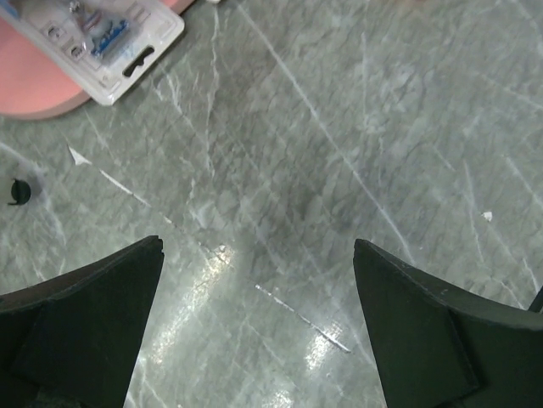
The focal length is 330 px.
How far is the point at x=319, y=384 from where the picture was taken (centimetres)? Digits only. 28.9
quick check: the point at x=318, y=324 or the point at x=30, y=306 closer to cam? point at x=30, y=306
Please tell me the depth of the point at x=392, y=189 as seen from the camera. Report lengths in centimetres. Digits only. 30.5
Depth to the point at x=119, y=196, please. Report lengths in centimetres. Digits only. 30.9
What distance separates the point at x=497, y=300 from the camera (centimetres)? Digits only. 29.3
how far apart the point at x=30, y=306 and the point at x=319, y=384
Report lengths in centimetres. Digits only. 27.3
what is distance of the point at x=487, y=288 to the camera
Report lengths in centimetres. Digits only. 29.4
